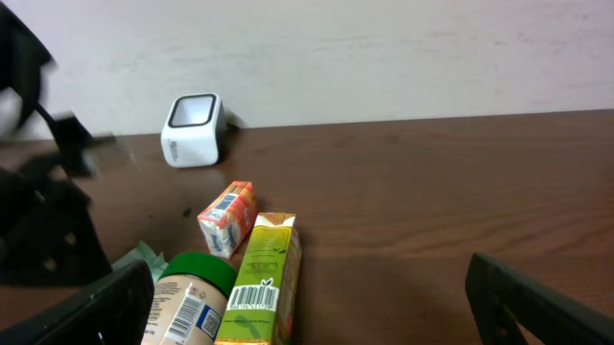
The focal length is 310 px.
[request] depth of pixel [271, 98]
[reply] 23.5 inches
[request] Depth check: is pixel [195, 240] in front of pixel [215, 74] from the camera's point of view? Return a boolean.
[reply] True
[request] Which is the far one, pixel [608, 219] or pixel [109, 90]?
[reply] Pixel [109, 90]
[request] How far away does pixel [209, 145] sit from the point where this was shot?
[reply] 19.2 inches
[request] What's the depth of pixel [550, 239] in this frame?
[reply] 12.4 inches
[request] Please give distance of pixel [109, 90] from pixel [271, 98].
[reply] 12.6 inches
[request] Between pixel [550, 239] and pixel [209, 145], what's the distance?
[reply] 17.6 inches
